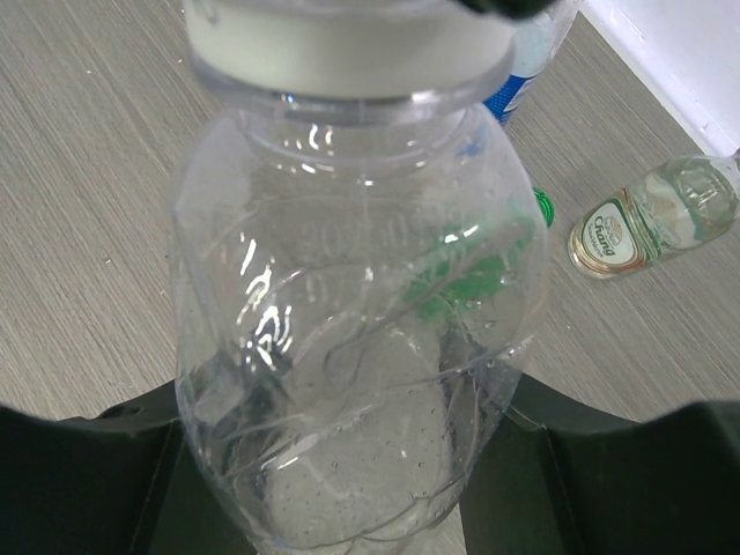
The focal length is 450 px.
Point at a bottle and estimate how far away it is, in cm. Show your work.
Pixel: (685, 202)
Edges: (643, 178), (677, 254)
Apparent size = √((677 − 643)² + (254 − 178)²) = 83 px
True size ≈ 6.0 cm
Distance from the camera = focal length × true size / apparent size = 450 × 6.0 / 83 = 32.5 cm
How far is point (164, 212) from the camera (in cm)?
35.2
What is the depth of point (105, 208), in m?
0.344
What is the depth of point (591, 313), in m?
0.396
